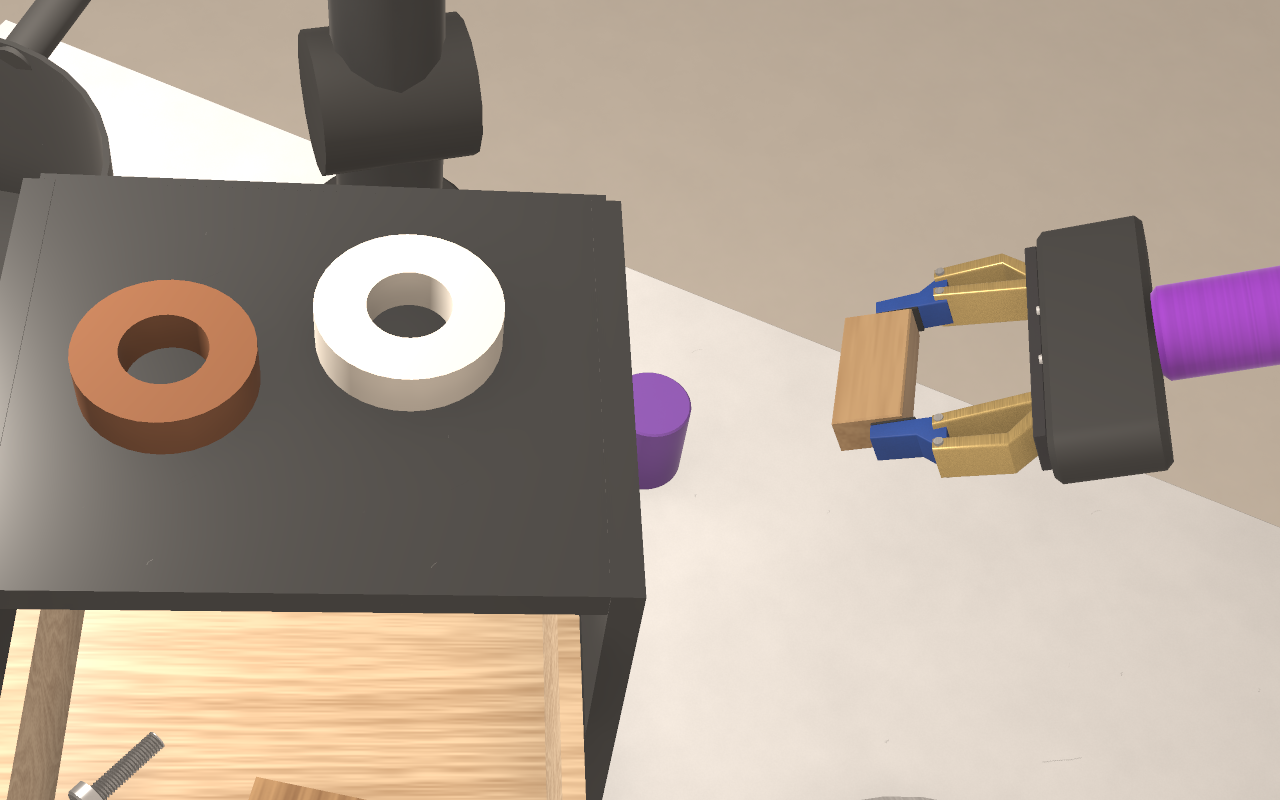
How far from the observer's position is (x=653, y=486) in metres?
0.899

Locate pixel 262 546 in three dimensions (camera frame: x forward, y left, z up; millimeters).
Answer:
(601, 130, -51)

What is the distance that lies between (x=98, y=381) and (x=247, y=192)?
0.121 meters

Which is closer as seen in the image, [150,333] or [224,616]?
[150,333]

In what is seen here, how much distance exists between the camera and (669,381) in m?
0.884

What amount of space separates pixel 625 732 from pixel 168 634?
22.9 centimetres

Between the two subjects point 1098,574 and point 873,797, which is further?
point 1098,574

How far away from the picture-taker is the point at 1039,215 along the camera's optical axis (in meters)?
2.044

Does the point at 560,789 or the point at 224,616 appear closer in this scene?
the point at 560,789

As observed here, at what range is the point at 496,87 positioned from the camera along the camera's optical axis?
2074 millimetres

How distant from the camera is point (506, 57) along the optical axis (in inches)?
82.99

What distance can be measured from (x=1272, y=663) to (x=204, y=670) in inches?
20.81

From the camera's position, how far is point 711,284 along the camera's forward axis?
192.1cm

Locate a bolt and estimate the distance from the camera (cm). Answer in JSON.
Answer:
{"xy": [119, 771], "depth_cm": 64.0}

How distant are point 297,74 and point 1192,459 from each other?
43.47 inches

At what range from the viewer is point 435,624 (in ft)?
2.310

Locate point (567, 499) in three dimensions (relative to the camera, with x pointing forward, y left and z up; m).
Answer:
(0.626, 0.026, -0.036)

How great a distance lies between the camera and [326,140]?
0.839 meters
